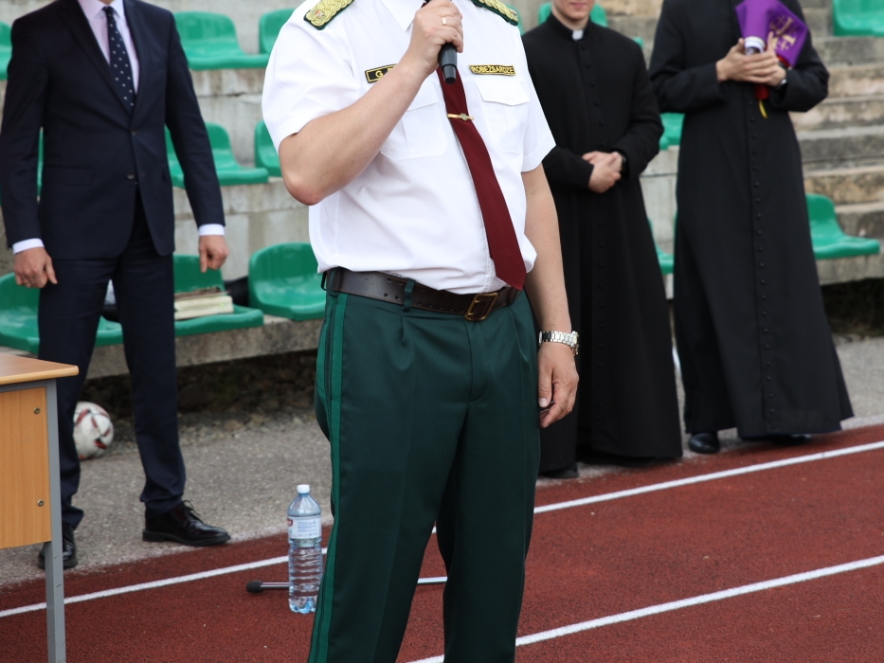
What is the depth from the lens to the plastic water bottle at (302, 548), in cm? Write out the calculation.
Edge pixels: (304, 483), (306, 613)
Physical span parallel to the image plane ≈ 39.5 cm
Apparent span = √((306 - 304)² + (613 - 483)²) = 130 px
Focal length ≈ 1400 px
Depth = focal length · physical span / apparent span = 1400 · 39.5 / 130 = 425.4 cm
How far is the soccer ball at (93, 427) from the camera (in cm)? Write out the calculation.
Edge pixels: (90, 402), (90, 459)
Physical span parallel to the image plane ≈ 24.7 cm
Apparent span = 459 - 402 = 57 px
Depth = focal length · physical span / apparent span = 1400 · 24.7 / 57 = 606.7 cm
